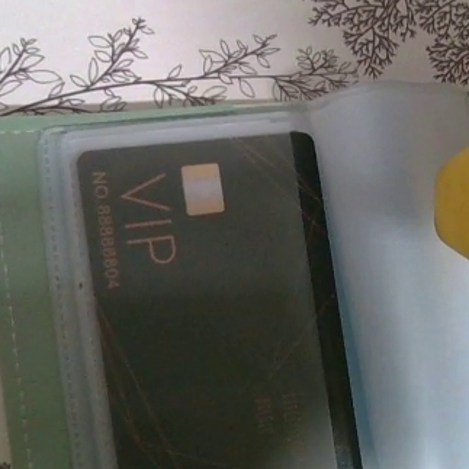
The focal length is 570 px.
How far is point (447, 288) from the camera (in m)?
0.125
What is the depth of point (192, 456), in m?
0.118
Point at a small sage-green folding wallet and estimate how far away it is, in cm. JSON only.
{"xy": [455, 362], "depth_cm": 12.4}
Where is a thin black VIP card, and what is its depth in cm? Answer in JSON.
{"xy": [209, 251], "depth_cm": 12.3}
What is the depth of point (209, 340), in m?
0.121
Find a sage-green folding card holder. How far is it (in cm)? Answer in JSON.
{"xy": [12, 157], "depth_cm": 12.4}
